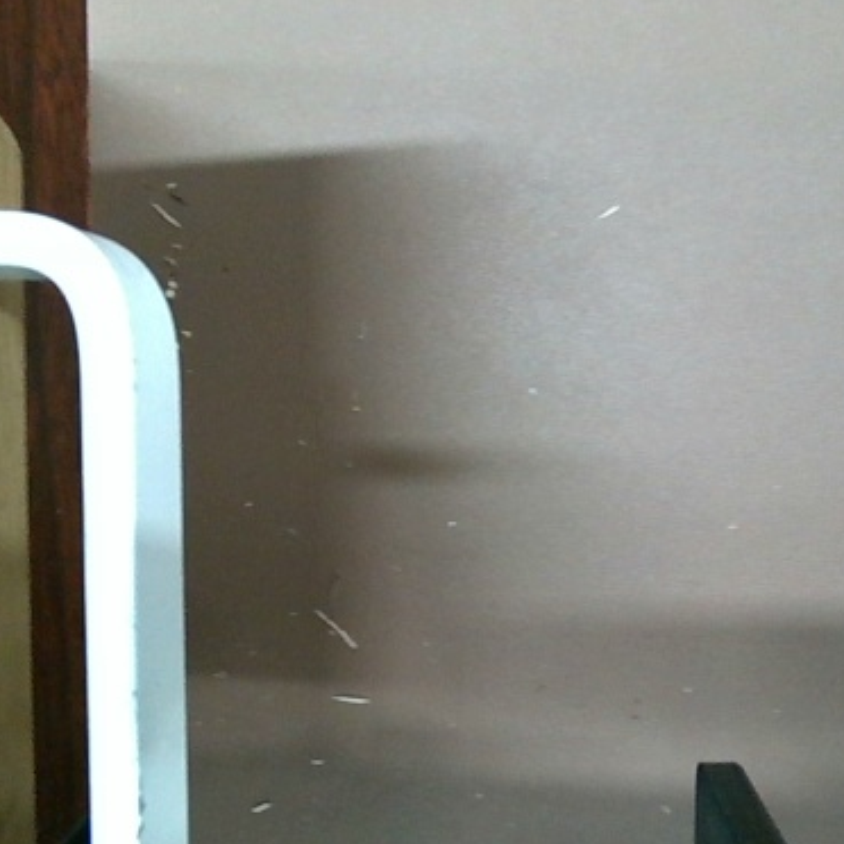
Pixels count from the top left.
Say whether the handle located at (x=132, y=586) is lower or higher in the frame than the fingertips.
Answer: Higher.
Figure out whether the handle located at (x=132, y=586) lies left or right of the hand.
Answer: Left.
